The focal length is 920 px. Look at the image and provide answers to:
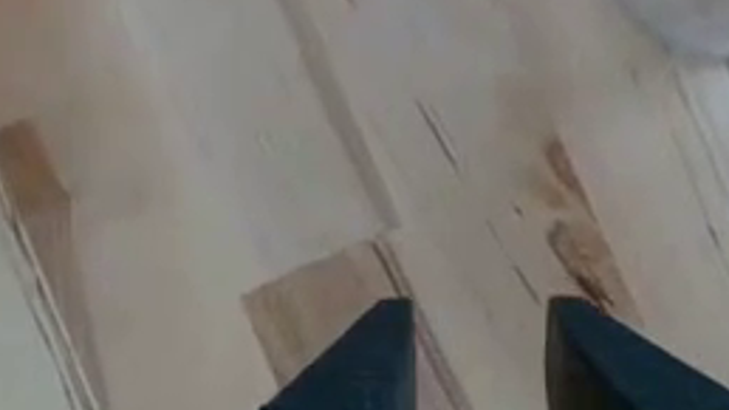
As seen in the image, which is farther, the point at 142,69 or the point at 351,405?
the point at 142,69

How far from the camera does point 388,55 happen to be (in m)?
0.227

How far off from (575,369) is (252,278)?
14.8 cm

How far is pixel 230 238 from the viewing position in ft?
0.757

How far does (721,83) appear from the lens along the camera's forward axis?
219 mm

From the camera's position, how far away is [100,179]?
9.21 inches

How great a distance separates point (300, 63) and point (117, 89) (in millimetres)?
47

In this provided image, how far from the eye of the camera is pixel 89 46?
234 mm

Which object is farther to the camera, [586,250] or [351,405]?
[586,250]

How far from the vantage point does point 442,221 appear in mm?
226

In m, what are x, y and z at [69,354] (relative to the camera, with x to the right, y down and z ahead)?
(-0.074, 0.037, 0.235)

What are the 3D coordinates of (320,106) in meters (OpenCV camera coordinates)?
(-0.011, -0.025, 0.229)

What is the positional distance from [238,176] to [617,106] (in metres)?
0.095

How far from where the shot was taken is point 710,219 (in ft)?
0.719

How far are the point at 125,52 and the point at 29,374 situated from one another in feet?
0.278

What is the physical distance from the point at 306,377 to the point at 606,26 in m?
0.164

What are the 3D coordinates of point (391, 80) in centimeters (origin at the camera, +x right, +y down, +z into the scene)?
(0.7, -3.1, 22.7)

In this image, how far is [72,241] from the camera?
0.235m

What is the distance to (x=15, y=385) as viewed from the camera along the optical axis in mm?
236

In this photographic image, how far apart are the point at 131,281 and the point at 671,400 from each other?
0.581 ft
